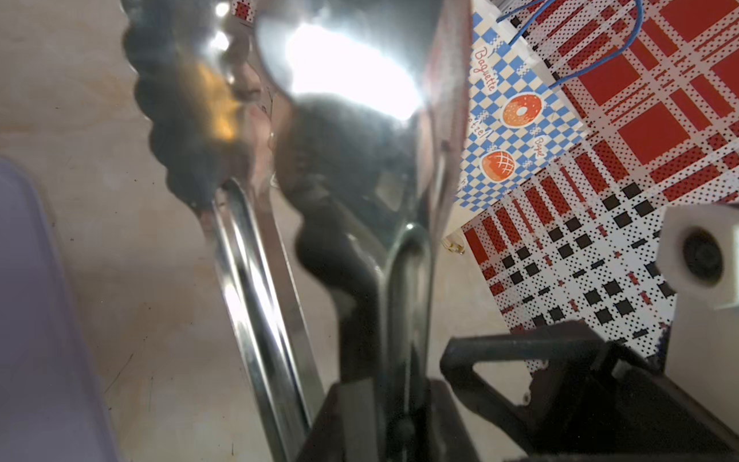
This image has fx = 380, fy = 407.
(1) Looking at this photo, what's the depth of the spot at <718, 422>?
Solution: 15.3 cm.
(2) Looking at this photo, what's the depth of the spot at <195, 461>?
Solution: 29.1 cm.
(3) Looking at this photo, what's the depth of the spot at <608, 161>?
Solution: 61.3 cm.
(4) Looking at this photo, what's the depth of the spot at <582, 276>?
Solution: 64.7 cm.
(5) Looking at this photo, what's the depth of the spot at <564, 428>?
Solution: 19.0 cm.
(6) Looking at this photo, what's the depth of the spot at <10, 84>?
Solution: 31.1 cm.
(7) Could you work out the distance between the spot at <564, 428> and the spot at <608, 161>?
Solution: 55.4 cm.
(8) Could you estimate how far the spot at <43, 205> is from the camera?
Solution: 29.2 cm.
